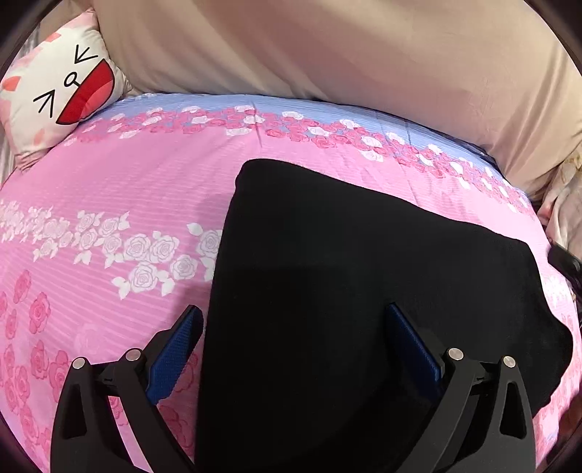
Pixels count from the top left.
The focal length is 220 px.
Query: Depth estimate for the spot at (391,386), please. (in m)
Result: The spot at (391,386) sits about 0.090 meters away.
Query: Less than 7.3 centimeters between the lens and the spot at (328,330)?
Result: No
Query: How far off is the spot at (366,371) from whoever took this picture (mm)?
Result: The depth is 95 millimeters.
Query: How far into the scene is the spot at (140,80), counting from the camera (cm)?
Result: The spot at (140,80) sits about 34.8 centimeters away.
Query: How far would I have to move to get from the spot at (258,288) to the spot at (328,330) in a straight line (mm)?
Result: Around 41 millimeters.
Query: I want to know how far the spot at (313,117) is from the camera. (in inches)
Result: Estimated at 14.0 inches.
